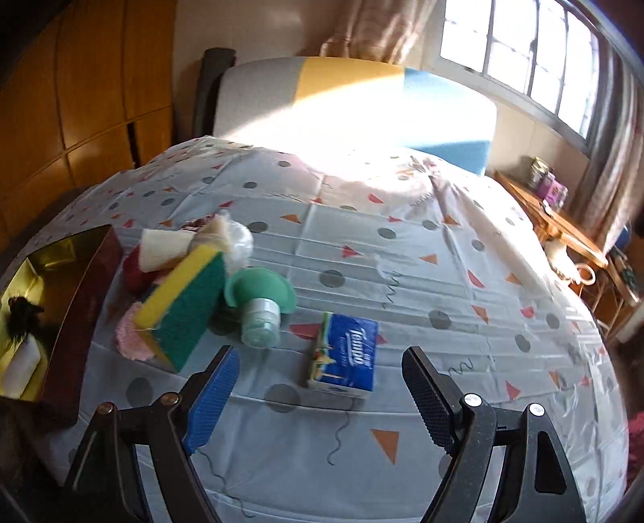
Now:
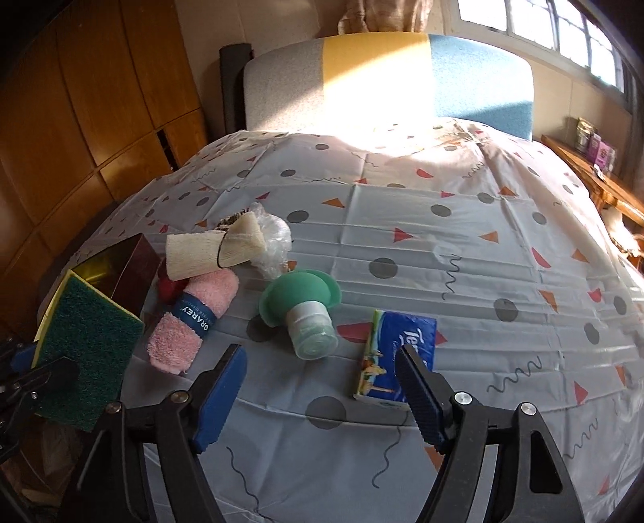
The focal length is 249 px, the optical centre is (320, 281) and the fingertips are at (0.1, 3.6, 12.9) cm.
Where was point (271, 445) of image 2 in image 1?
[234, 428]
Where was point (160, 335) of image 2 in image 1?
[130, 322]
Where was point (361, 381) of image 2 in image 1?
[314, 369]
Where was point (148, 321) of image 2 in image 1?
[111, 310]
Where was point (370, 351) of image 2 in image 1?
[320, 344]
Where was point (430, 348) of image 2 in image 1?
[372, 345]
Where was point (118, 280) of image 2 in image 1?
[87, 268]
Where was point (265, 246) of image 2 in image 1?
[231, 249]
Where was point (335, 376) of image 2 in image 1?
[288, 366]
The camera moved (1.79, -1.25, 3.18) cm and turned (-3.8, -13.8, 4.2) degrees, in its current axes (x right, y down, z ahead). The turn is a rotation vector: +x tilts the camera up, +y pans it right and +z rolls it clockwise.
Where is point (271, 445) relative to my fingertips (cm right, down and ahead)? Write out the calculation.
In image 1: (234, 428)
Lens distortion: too large to triangulate
Estimated depth ≈ 15.5 cm
Right of the camera ≈ -3.7 cm
Down from the camera ≈ 12.5 cm
From the fingertips = (right, down, depth) − fingertips = (-3.7, 12.5, 15.5) − (0.1, 3.6, 12.9) = (-3.8, 8.9, 2.6) cm
Is that point where the fingertips would close? no
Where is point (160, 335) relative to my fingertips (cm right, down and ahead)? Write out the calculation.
In image 1: (130, 322)
Lens distortion: too large to triangulate
Estimated depth ≈ 18.6 cm
Right of the camera ≈ -14.4 cm
Down from the camera ≈ 4.9 cm
From the fingertips = (right, down, depth) − fingertips = (-14.4, 4.9, 18.6) − (0.1, 3.6, 12.9) = (-14.5, 1.3, 5.7) cm
Is that point where the fingertips would close? no
